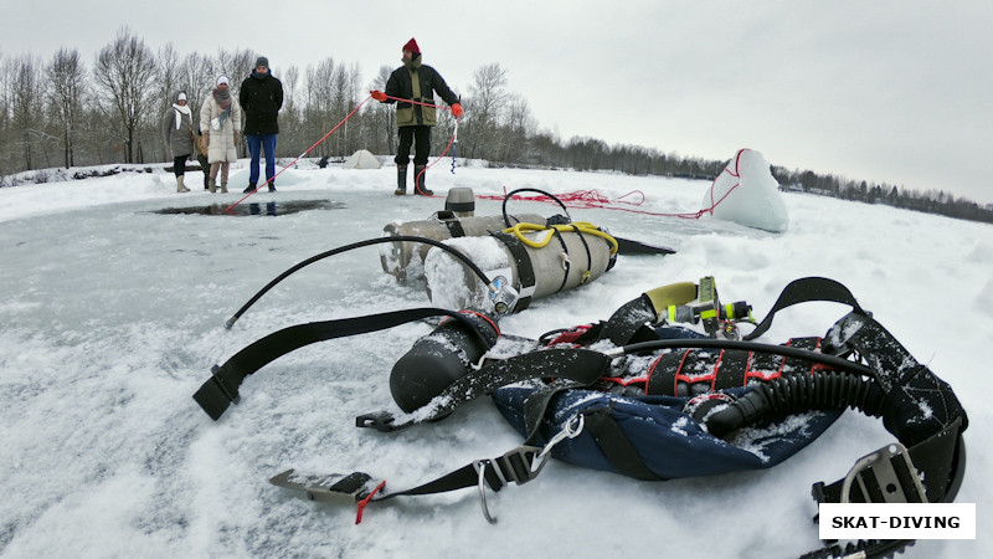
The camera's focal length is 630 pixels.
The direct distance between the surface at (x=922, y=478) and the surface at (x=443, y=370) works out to 56 centimetres.
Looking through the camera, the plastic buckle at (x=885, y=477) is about 58 centimetres away.
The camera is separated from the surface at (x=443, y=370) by 89 centimetres.
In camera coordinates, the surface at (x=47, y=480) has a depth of 80 centimetres.
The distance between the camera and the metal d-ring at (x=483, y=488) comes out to 68 centimetres.
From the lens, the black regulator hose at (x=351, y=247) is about 121 centimetres away.
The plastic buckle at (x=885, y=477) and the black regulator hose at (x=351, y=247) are 93 centimetres apart.
